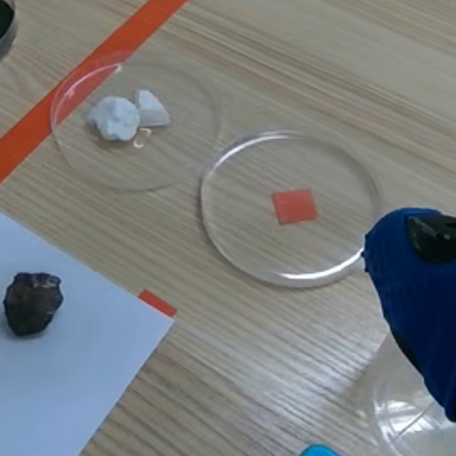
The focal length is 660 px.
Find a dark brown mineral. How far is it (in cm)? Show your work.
Location: (34, 298)
Edges: (32, 274), (32, 333)
Size in the image = 333 - 274 = 59 px
Real size ≈ 2.6 cm
Depth = focal length × real size / size in the image = 660 × 2.6 / 59 = 29.1 cm
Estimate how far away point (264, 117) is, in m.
0.372
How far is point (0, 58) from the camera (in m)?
0.390
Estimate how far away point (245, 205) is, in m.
0.340
